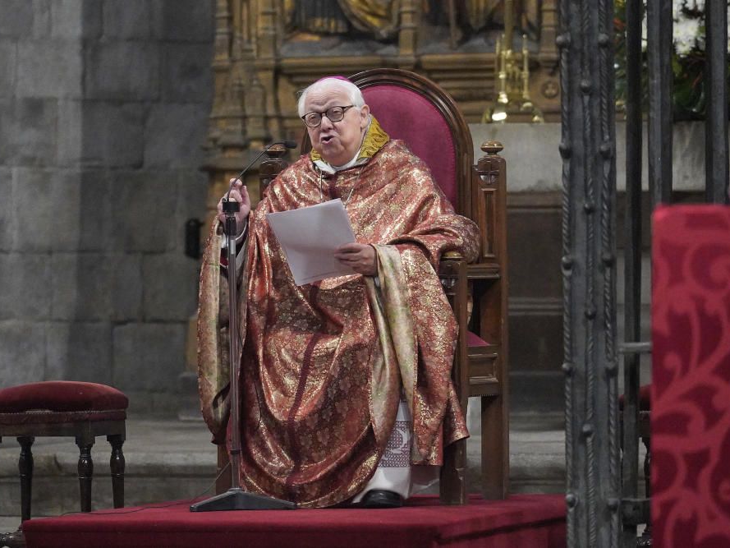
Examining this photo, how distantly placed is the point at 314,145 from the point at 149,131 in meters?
8.40

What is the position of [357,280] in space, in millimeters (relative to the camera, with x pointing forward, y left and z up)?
(9437, 21, -18)

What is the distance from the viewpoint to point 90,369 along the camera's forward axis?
17869mm

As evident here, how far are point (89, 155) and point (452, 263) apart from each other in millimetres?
8808

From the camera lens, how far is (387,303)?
29.7 ft

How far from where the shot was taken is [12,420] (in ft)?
32.7

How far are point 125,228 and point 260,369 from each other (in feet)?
28.4

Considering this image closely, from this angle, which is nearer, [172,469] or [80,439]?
[80,439]

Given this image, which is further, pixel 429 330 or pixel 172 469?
pixel 172 469

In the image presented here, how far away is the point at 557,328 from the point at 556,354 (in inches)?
4.8

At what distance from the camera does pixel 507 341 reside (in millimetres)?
9721

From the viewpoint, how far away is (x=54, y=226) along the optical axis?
17.8 meters

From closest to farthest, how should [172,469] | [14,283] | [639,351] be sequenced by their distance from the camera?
[639,351], [172,469], [14,283]

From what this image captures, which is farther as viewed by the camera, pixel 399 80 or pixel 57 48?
pixel 57 48

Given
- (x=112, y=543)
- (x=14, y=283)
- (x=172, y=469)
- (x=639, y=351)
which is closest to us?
(x=639, y=351)

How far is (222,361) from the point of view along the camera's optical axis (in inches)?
368

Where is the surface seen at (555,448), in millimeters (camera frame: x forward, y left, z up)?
(11683, -655, -602)

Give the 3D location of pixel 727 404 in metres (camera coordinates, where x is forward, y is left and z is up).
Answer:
(5.82, -0.62, -0.22)

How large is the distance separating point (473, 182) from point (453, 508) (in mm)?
1400

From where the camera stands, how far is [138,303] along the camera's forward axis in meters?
18.0

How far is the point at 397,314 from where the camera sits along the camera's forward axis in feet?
29.7

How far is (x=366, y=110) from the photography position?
9727 mm

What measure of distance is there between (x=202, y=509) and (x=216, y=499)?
0.22 ft
